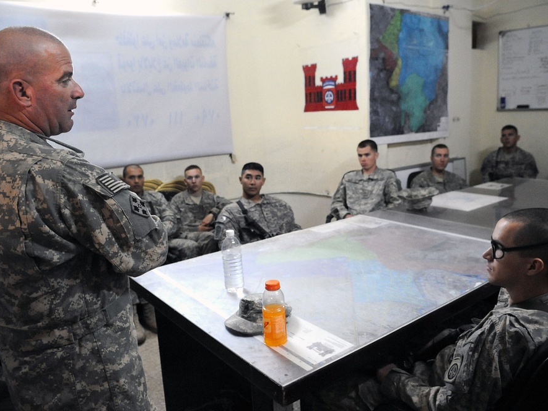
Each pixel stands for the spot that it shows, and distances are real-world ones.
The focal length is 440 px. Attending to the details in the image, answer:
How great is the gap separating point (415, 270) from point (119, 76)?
2.68 m

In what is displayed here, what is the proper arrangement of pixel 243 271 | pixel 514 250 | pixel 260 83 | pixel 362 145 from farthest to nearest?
pixel 260 83
pixel 362 145
pixel 243 271
pixel 514 250

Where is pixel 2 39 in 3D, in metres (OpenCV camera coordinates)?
(-0.61, -0.37, 0.98)

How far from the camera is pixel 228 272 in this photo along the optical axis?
158 cm

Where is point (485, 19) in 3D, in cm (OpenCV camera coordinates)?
(228, -201, 474)

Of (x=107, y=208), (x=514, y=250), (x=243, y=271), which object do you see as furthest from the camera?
(x=243, y=271)

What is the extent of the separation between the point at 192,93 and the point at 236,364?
2.98m

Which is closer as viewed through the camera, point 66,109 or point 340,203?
point 66,109

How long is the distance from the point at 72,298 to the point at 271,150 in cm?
337

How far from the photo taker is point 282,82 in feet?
13.7

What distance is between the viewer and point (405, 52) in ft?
12.7

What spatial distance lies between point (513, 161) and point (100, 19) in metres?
4.05

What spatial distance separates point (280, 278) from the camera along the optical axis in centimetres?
162

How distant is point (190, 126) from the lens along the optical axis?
12.2ft

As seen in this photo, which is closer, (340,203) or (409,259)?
(409,259)

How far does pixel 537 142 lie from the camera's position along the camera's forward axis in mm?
4572

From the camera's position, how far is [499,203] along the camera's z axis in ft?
9.12

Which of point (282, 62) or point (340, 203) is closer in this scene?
point (340, 203)

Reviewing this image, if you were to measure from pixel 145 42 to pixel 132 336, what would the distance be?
282 cm

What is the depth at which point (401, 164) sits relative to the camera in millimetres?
4153

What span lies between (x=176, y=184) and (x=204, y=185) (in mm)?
247

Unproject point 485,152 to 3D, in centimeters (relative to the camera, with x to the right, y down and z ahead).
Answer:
(242, -61, 502)

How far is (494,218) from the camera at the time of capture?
2.38 m
